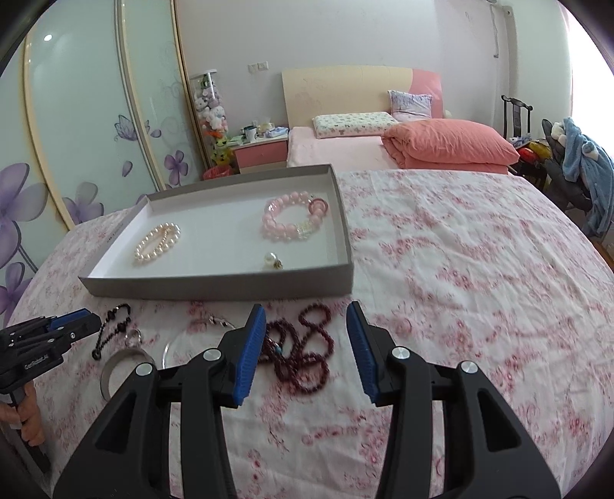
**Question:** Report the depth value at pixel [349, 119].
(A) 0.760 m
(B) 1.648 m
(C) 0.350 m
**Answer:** (B) 1.648 m

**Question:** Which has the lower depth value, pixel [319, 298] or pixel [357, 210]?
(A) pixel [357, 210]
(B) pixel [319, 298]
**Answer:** (B) pixel [319, 298]

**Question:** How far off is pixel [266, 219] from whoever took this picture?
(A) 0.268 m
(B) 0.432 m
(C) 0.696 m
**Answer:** (A) 0.268 m

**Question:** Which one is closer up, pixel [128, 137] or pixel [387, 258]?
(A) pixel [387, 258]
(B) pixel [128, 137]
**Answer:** (A) pixel [387, 258]

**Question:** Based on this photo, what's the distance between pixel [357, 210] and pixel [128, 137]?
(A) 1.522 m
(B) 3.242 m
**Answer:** (A) 1.522 m

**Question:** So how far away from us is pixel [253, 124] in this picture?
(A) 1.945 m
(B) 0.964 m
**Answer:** (A) 1.945 m

